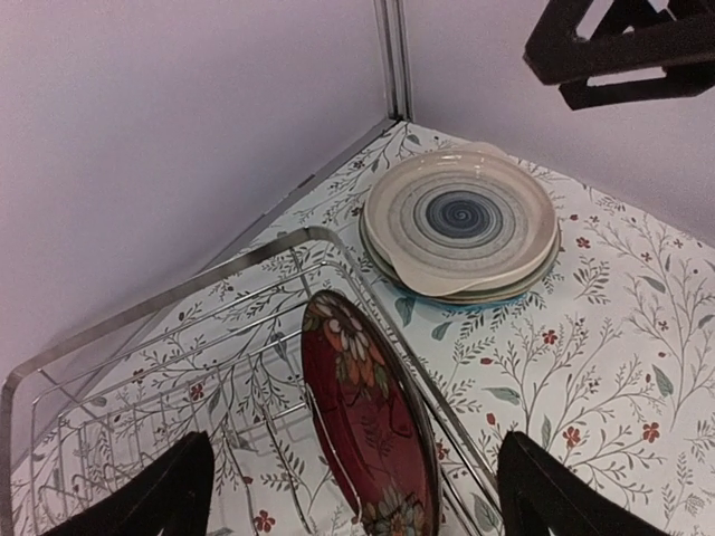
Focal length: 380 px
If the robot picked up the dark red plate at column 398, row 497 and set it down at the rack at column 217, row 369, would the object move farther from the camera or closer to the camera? farther
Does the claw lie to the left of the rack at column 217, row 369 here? no
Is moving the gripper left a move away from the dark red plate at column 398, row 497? yes
